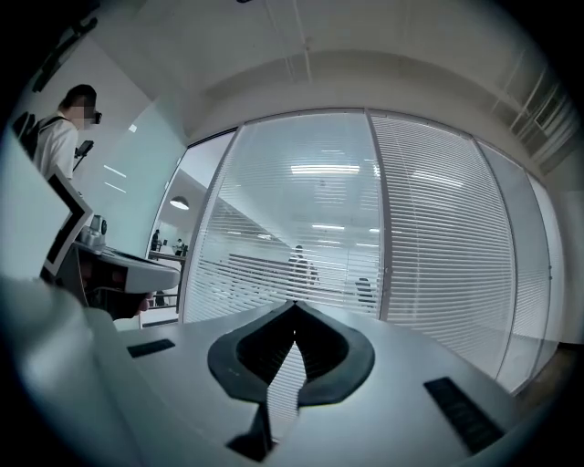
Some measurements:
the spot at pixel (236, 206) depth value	29 in
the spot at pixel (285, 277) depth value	22 in
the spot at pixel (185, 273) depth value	27 in
